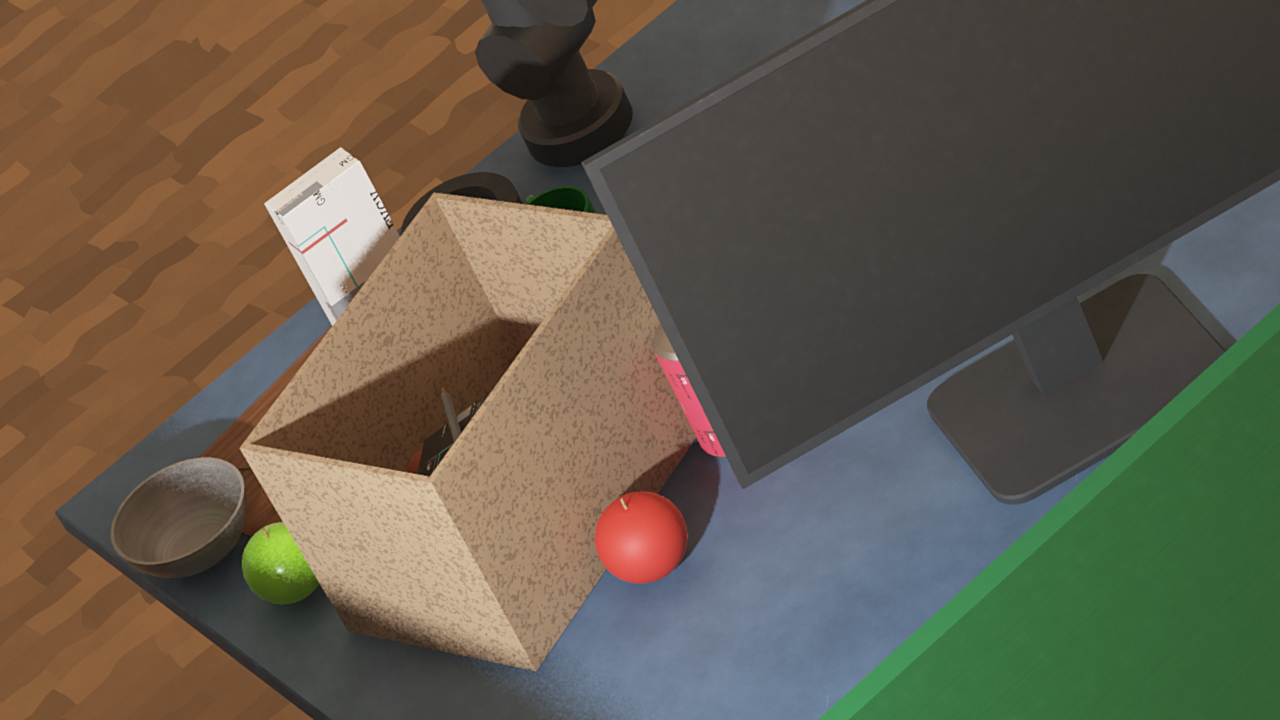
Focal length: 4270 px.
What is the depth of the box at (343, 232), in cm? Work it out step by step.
Real size: about 9.1 cm
Opposite edges: (296, 259), (384, 209)
Size in pixels = sqrt((384 - 296)^2 + (259 - 209)^2) = 101 px
Distance from the camera = focal length * real size / size in pixels = 4270 * 9.1 / 101 = 384.7 cm
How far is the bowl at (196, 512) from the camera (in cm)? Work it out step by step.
Real size: about 12.2 cm
Opposite edges: (117, 552), (245, 488)
Size in pixels = sqrt((245 - 117)^2 + (552 - 488)^2) = 143 px
Distance from the camera = focal length * real size / size in pixels = 4270 * 12.2 / 143 = 364.3 cm
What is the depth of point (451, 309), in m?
3.596
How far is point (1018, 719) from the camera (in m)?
3.088
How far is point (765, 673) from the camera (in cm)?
333.7
